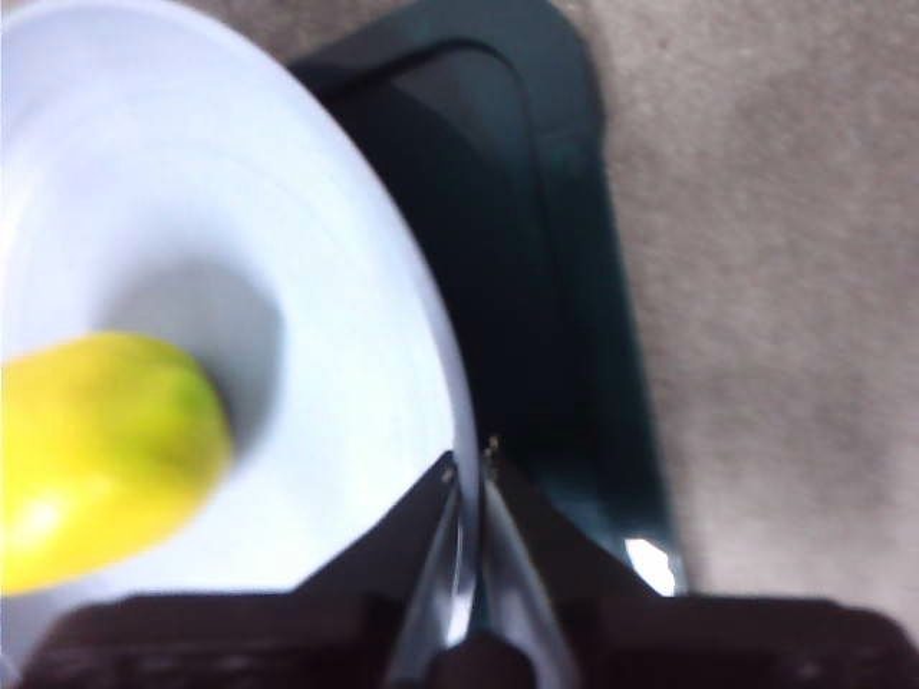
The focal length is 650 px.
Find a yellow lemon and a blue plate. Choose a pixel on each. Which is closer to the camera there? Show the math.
Yellow lemon: pixel (101, 447), depth ≈ 12.6 cm
Blue plate: pixel (289, 216), depth ≈ 14.6 cm
Depths: 12.6 < 14.6
Answer: yellow lemon
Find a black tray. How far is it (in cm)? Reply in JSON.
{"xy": [532, 216], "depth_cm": 12.9}
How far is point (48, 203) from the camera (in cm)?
17.2
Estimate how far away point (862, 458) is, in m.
0.115
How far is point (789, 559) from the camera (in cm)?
12.3
